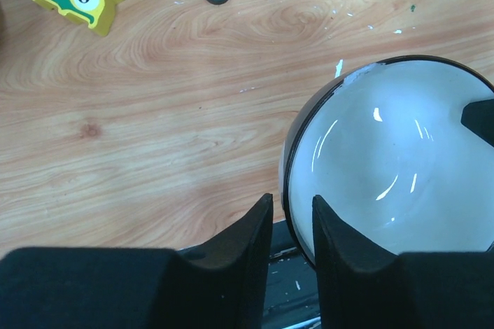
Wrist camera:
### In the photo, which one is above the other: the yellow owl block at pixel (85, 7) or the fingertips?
the yellow owl block at pixel (85, 7)

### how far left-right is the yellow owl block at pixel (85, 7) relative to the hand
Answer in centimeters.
left: 15.3 centimeters

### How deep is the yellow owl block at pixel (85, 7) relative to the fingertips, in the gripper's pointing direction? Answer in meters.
0.143 meters

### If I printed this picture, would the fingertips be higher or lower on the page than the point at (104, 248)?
higher

